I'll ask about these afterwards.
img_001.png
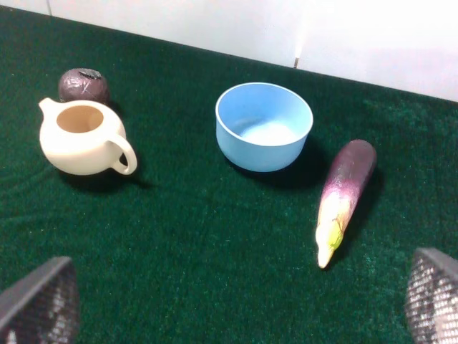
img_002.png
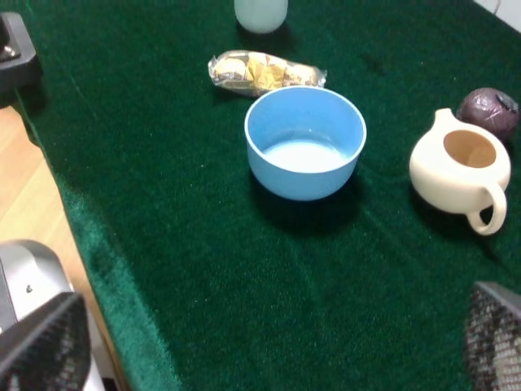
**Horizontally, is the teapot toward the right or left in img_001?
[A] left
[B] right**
[A]

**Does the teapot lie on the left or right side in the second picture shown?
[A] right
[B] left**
[A]

